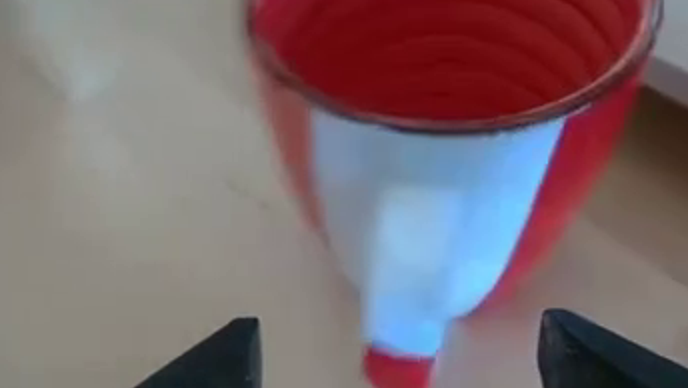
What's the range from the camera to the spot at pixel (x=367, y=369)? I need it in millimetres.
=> Approximately 195 millimetres
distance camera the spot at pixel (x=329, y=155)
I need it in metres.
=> Approximately 0.130 metres
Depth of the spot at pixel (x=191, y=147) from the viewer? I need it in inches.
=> Approximately 10.2 inches
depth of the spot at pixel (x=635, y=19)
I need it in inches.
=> Approximately 5.5 inches
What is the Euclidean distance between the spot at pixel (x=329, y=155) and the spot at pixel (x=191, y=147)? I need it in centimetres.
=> Approximately 14.2 centimetres
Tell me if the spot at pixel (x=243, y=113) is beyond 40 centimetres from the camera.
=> No
